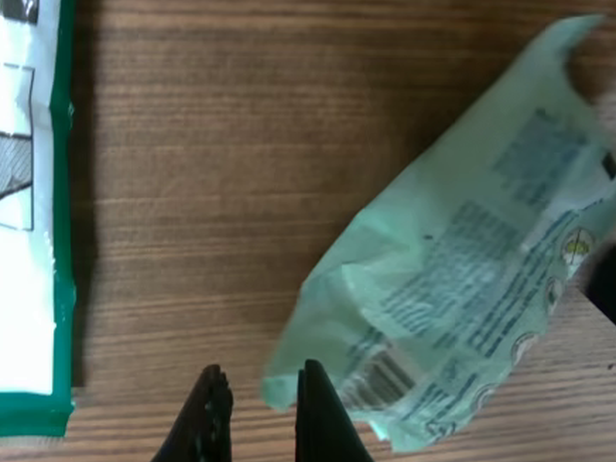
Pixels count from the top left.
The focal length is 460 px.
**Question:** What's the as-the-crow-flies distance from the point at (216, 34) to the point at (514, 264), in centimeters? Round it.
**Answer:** 10

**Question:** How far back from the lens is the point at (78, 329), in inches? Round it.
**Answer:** 6

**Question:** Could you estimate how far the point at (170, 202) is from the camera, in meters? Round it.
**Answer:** 0.13

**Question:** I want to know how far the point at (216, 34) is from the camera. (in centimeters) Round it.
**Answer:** 12

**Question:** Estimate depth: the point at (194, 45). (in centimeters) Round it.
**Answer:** 12

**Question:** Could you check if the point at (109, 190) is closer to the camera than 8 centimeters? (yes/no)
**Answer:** No.

